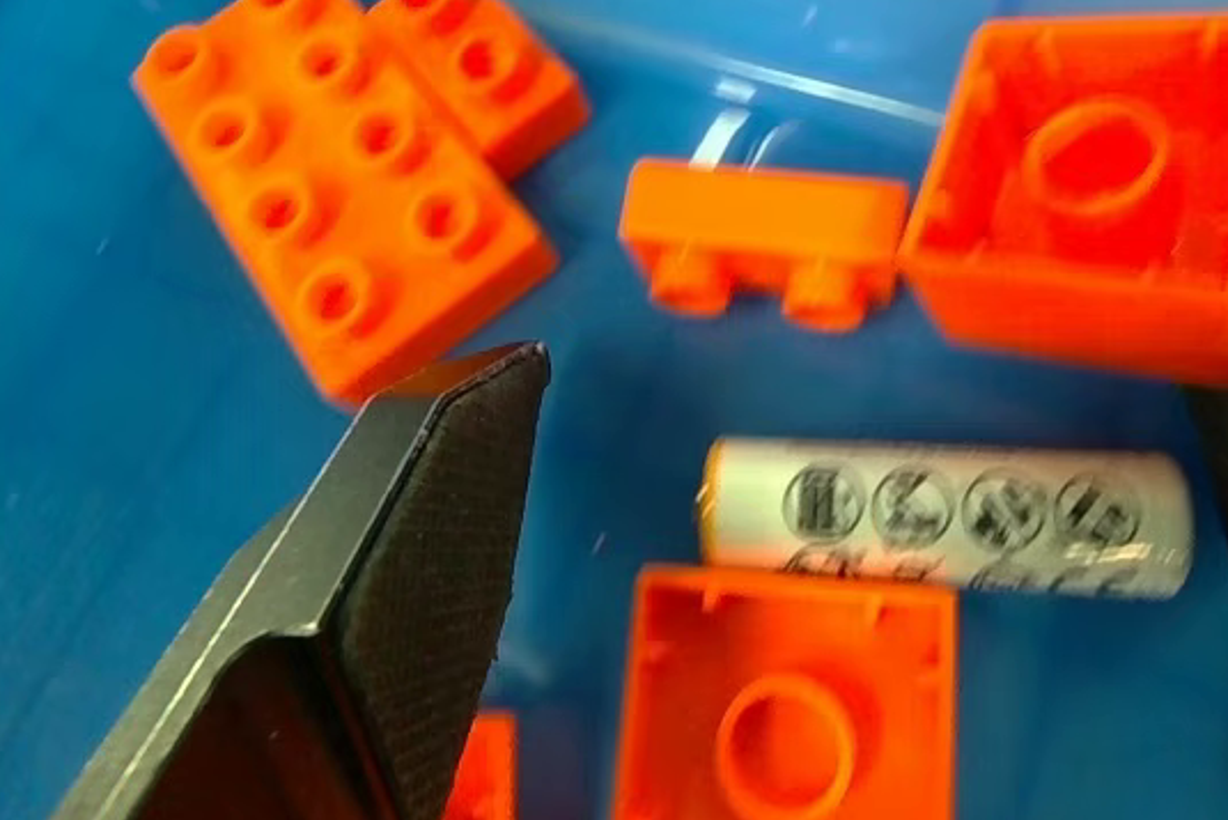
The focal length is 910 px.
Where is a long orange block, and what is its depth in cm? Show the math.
Pixel: (788, 701)
Edge pixels: (626, 713), (954, 721)
Apparent size = √((954 − 626)² + (721 − 713)²) = 328 px
True size ≈ 3.2 cm
Distance = focal length × true size / apparent size = 910 × 3.2 / 328 = 8.9 cm
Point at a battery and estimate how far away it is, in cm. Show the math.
Pixel: (988, 517)
Edge pixels: (698, 508), (1191, 527)
Apparent size = √((1191 − 698)² + (527 − 508)²) = 493 px
True size ≈ 5.0 cm
Distance = focal length × true size / apparent size = 910 × 5.0 / 493 = 9.2 cm
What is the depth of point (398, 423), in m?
0.075
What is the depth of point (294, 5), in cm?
12.4
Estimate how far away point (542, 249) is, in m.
0.114
